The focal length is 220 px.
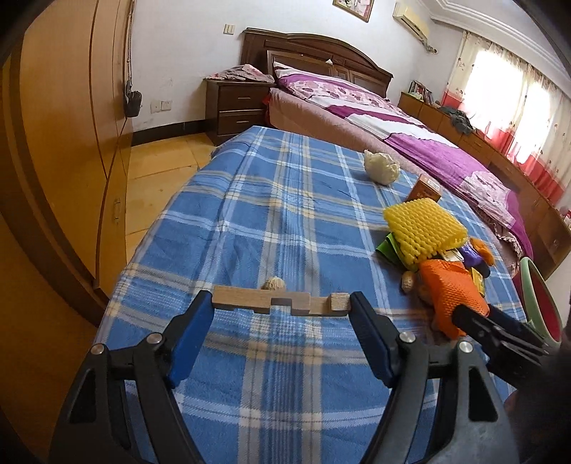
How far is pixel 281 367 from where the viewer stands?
12.5 centimetres

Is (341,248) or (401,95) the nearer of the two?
(341,248)

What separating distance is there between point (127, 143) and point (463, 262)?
1615mm

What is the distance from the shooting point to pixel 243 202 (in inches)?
9.02

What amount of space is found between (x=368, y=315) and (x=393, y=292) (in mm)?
122

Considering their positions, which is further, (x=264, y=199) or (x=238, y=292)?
(x=264, y=199)

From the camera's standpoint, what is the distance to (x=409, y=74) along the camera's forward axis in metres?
2.314

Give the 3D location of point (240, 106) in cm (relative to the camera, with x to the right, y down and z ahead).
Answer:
(-30.9, -94.9, 139.1)

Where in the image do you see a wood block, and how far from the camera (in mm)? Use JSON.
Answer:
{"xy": [297, 301], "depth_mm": 111}

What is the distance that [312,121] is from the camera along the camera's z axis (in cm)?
116.7

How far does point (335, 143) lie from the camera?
107.6 centimetres

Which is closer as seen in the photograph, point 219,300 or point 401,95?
point 219,300

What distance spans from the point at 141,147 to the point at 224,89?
0.815 m

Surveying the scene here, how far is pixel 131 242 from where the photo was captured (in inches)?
31.67

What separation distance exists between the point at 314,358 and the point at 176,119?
6.326 ft

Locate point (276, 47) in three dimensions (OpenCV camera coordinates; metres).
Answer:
(-0.059, -1.633, 1.372)

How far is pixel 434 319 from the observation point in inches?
6.38

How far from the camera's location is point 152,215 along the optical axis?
0.942 m
